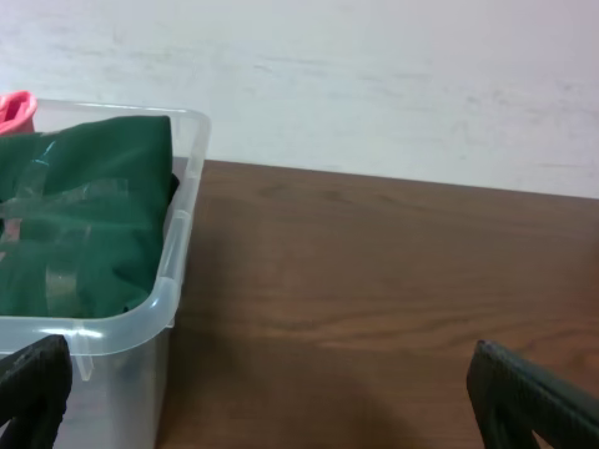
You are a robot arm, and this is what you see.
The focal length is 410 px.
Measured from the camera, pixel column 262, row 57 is 52.8cm away.
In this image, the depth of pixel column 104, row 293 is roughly 15.5cm.
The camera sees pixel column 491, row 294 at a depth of 41.2cm.
